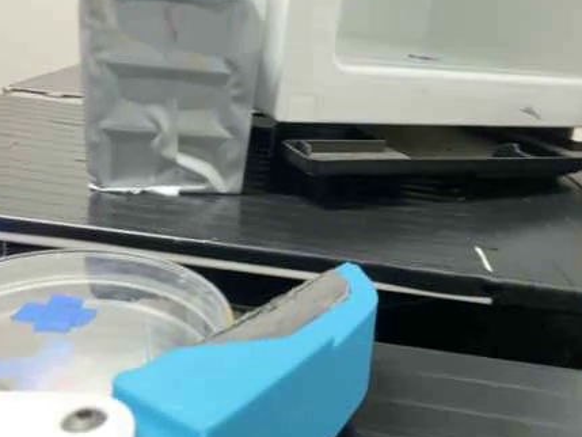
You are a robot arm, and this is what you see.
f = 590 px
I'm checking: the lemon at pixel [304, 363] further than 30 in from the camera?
There isn't a lemon in this view.
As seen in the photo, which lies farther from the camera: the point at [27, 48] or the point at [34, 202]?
The point at [27, 48] lies farther out.
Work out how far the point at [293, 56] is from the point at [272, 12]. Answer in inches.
Estimated: 1.2 in.
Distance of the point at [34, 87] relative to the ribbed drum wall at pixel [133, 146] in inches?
No ribbed drum wall in view, so I can't say.
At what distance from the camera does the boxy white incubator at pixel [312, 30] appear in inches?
It's about 13.2 in away.
